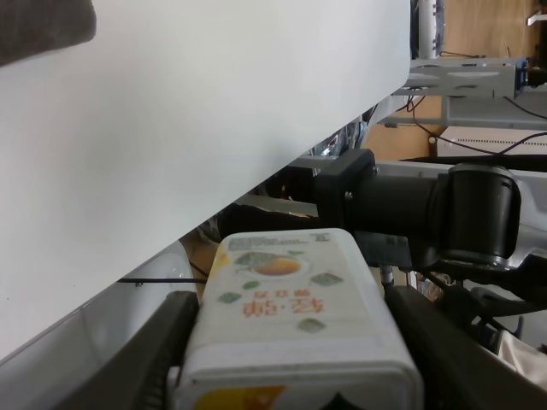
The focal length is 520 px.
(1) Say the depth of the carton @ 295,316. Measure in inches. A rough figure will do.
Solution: It's about 4 inches away.
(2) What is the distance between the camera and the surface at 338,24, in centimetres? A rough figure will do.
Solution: 63 centimetres from the camera.
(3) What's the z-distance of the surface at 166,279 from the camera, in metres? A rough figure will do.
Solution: Close to 0.59 metres.
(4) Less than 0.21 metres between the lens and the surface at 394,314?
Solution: yes
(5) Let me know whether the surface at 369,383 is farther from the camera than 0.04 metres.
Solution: yes
